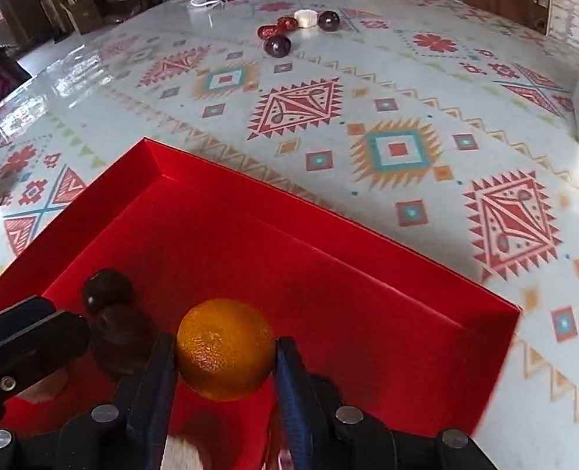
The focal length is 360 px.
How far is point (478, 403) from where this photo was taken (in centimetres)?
11.4

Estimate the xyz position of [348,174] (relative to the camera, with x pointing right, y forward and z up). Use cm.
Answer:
(3.9, 23.0, 3.9)

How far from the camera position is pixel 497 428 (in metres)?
0.13

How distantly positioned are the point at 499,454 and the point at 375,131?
0.22 metres

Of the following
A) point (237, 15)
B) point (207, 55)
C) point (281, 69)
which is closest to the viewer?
point (281, 69)

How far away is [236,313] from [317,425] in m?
0.05

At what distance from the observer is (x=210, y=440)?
0.445 ft

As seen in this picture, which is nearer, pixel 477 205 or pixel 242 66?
pixel 477 205

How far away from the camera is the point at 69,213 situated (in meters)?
0.19

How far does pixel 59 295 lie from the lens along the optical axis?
0.19 meters

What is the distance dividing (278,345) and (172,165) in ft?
0.50

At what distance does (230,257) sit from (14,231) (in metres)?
0.20

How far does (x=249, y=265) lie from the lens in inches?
7.46

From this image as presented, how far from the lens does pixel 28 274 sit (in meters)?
0.18

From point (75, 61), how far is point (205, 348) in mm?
587

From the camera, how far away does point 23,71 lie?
3.050 ft

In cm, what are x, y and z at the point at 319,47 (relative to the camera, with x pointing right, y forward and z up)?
(4.0, 35.3, 20.2)

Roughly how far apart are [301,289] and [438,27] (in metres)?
0.41

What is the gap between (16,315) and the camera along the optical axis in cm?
11.8

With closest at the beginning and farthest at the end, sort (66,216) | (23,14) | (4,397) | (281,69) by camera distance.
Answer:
1. (4,397)
2. (66,216)
3. (281,69)
4. (23,14)

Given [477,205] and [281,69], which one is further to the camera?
[281,69]

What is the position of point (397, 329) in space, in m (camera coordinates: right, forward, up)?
(0.052, 0.160, -0.043)
